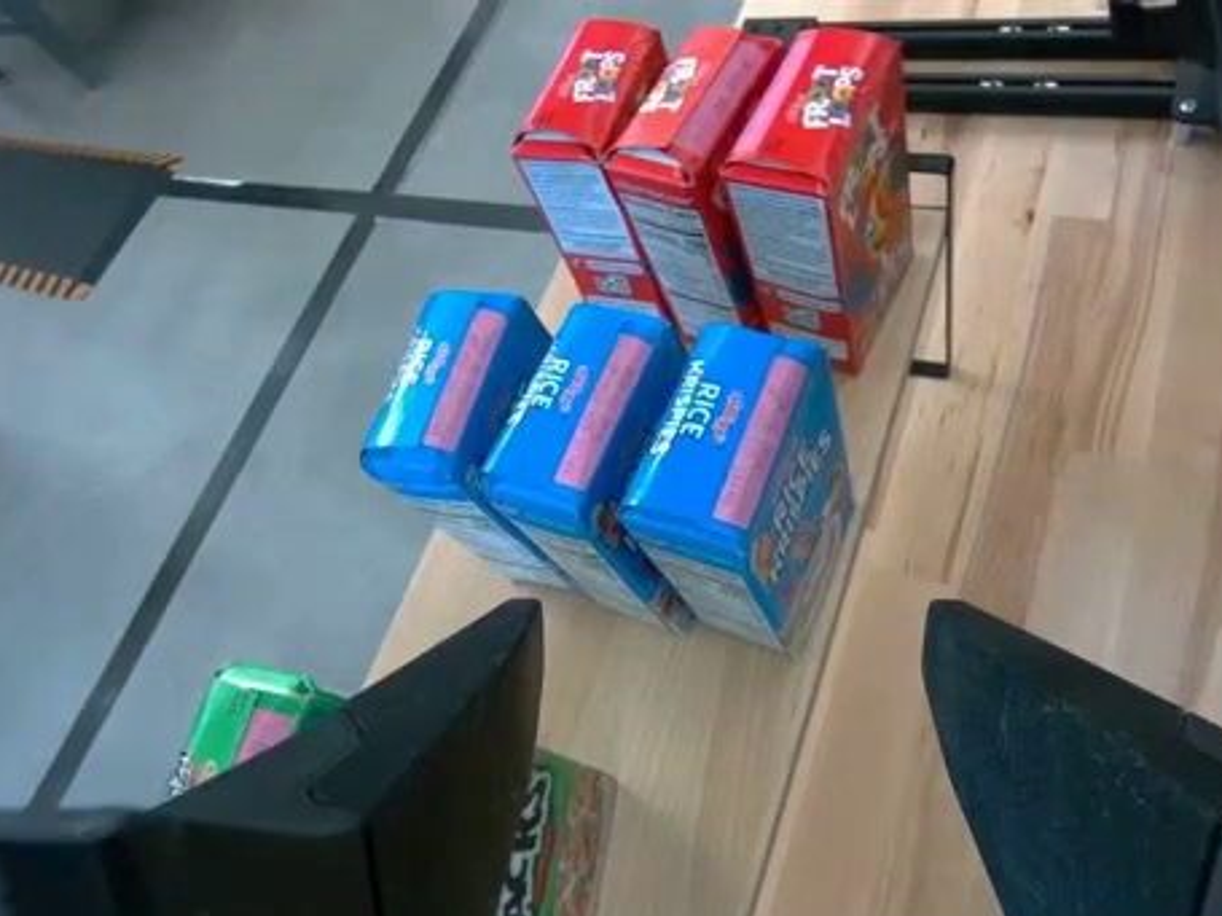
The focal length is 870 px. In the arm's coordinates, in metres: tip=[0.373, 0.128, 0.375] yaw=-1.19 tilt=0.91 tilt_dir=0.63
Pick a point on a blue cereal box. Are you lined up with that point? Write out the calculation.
Blue cereal box: at (734, 511)
Going straight down, the gripper lands at: (928, 895)
Offset right in the picture: about -0.027 m
Offset up in the picture: about 0.079 m
Picture right, in the arm's axes = (cos(yaw), sin(yaw)) = (cos(-1.19), sin(-1.19)) = (0.372, -0.928)
Picture up, in the arm's axes = (-sin(yaw), cos(yaw)) = (0.928, 0.372)
Move = offset right * picture right + offset up * picture up = -0.027 * (0.372, -0.928) + 0.079 * (0.928, 0.372) = (0.063, 0.054) m
Target = tip + move = (0.373, 0.128) + (0.063, 0.054) = (0.436, 0.182) m
Length of the move = sqrt(0.063^2 + 0.054^2) = 0.083 m
Lined up (within 0.02 m)? 0.083 >= 0.02, so no
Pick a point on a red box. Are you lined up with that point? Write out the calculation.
Red box: at (680, 132)
Going straight down, the gripper lands at: (928, 895)
Offset right in the picture: about -0.037 m
Offset up in the picture: about 0.228 m
Picture right, in the arm's axes = (cos(yaw), sin(yaw)) = (cos(-1.19), sin(-1.19)) = (0.372, -0.928)
Picture up, in the arm's axes = (-sin(yaw), cos(yaw)) = (0.928, 0.372)
Move = offset right * picture right + offset up * picture up = -0.037 * (0.372, -0.928) + 0.228 * (0.928, 0.372) = (0.198, 0.119) m
Target = tip + move = (0.373, 0.128) + (0.198, 0.119) = (0.571, 0.247) m
Length of the move = sqrt(0.198^2 + 0.119^2) = 0.231 m
Lined up (within 0.02 m)? 0.231 >= 0.02, so no
